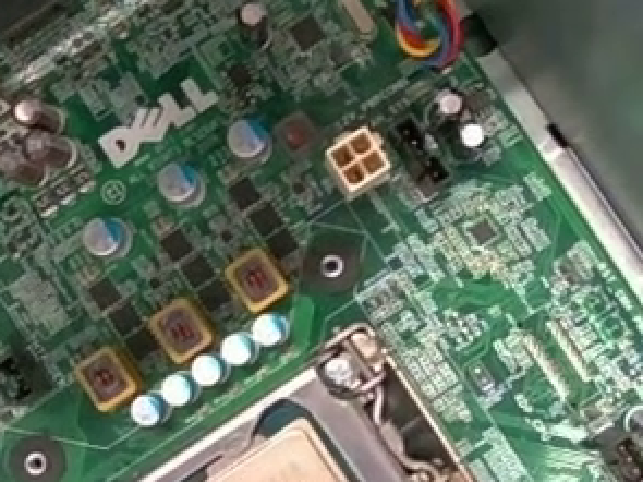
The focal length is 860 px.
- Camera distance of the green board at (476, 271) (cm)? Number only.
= 18.2
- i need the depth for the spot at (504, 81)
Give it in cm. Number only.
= 19.5
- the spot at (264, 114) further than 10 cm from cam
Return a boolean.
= True
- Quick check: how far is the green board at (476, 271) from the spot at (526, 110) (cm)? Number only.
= 3.9
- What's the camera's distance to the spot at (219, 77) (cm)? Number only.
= 18.7
